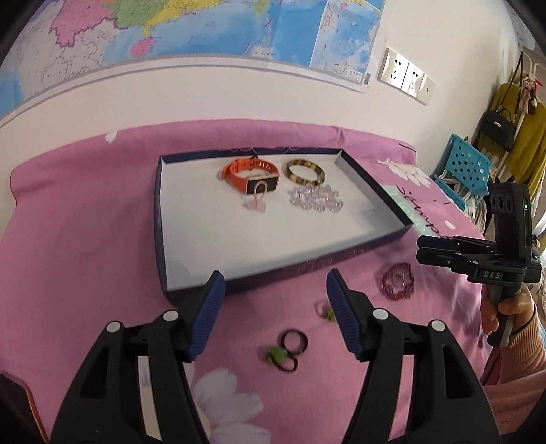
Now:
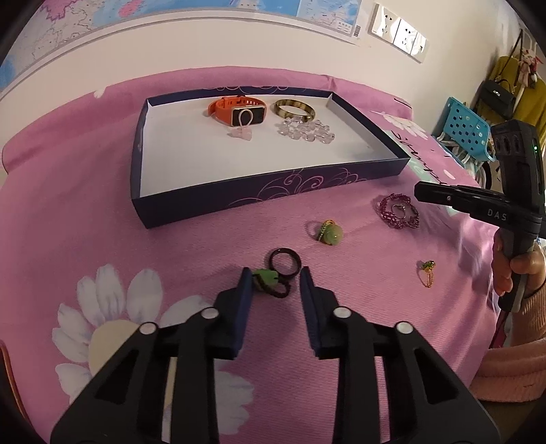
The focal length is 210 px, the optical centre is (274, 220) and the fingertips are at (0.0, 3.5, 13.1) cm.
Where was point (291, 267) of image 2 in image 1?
[298, 345]
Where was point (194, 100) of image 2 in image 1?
[208, 160]
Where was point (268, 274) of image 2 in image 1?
[279, 352]
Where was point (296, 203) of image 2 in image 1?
[308, 283]
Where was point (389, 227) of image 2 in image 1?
[387, 300]
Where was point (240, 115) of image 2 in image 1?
[255, 188]
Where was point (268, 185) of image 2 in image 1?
[284, 273]
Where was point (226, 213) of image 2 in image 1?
[248, 294]
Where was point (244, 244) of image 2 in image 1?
[262, 324]
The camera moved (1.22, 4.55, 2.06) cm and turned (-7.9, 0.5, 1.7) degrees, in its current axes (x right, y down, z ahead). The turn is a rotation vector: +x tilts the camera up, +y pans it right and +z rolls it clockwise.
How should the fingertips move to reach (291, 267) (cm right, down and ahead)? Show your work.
Same point in image 1: (298, 345)
Lens distortion: too large to triangulate
Depth by eye: about 13.8 cm
Right of the camera = (x - centre x) * depth / focal length = (291 - 274) * 13.8 / 210 = 1.1 cm
Down from the camera = (y - centre y) * depth / focal length = (267 - 220) * 13.8 / 210 = 3.1 cm
Offset = (right, down, depth) - fingertips = (1.1, 3.1, 13.8) - (0.0, 3.5, 13.1) = (1.1, -0.4, 0.7) cm
Would the fingertips close on that exact spot? maybe
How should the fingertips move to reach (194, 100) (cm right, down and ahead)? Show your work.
Same point in image 1: (208, 160)
Lens distortion: too large to triangulate
Depth by eye: about 23.0 cm
Right of the camera: about -10.7 cm
Down from the camera: about -15.8 cm
Offset = (right, down, depth) - fingertips = (-10.7, -15.8, 23.0) - (0.0, 3.5, 13.1) = (-10.7, -19.3, 9.9) cm
Would the fingertips close on that exact spot? no
